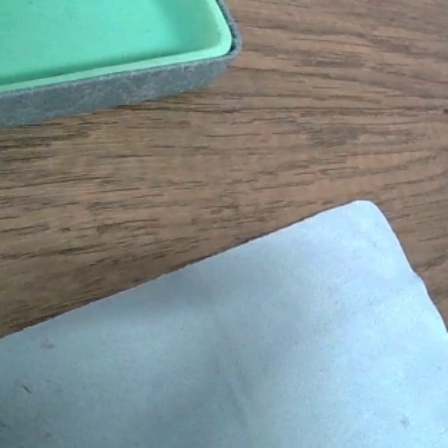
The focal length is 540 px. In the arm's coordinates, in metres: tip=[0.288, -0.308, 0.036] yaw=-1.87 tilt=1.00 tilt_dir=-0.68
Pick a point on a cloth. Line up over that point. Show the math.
Cloth: at (285, 371)
Spot straight below the gripper: (173, 392)
Error right in the image ≈ 0.030 m
Error up in the image ≈ 0.006 m
Image right, in the arm's axes = (cos(yaw), sin(yaw)) = (cos(-1.87), sin(-1.87)) = (-0.295, -0.956)
Image up, in the arm's axes = (-sin(yaw), cos(yaw)) = (0.956, -0.295)
Move = error right * image right + error up * image up = 0.030 * (-0.295, -0.956) + 0.006 * (0.956, -0.295) = (-0.003, -0.030) m
Goal = tip + move = (0.288, -0.308) + (-0.003, -0.030) = (0.285, -0.338) m
Length of the move = sqrt((-0.003)^2 + (-0.030)^2) = 0.030 m
Lined up before the move (within 0.02 m)? 0.030 >= 0.02, so no
